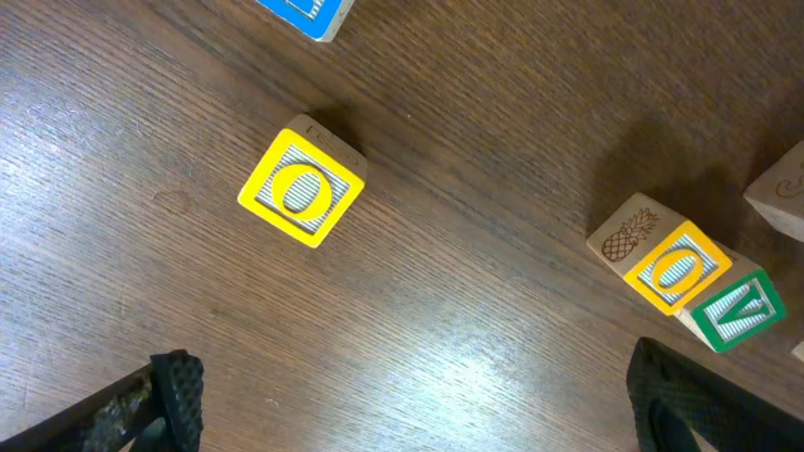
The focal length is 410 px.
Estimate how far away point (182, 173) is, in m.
0.156
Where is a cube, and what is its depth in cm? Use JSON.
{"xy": [738, 306], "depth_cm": 15.7}
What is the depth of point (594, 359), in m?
0.204
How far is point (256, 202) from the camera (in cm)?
13.0
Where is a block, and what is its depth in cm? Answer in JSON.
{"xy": [305, 183], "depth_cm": 12.9}
